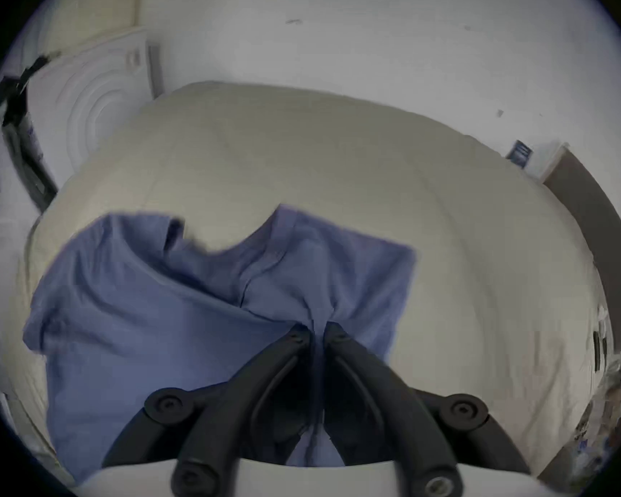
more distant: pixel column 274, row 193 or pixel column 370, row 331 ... pixel column 274, row 193
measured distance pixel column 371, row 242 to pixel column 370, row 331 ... 10 cm
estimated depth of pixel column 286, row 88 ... 61 cm
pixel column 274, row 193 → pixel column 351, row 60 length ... 72 cm
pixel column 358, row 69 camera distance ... 56 cm
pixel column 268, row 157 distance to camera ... 30 cm
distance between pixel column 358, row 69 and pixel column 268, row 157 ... 64 cm
